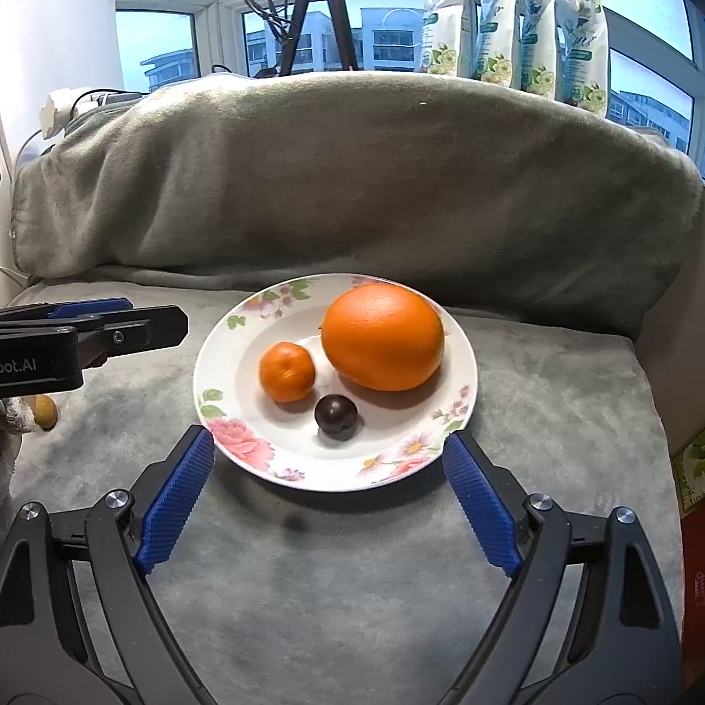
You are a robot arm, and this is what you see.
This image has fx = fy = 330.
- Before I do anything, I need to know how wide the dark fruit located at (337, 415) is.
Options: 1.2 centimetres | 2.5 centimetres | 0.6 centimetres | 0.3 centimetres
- 2.5 centimetres
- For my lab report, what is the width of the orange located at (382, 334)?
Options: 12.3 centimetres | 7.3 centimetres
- 7.3 centimetres
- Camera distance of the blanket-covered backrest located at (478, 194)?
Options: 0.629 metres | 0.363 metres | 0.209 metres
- 0.209 metres
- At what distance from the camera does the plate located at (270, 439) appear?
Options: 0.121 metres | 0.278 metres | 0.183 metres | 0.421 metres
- 0.183 metres
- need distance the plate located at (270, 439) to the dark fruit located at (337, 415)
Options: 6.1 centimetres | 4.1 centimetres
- 4.1 centimetres
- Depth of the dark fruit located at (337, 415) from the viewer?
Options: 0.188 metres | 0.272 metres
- 0.188 metres
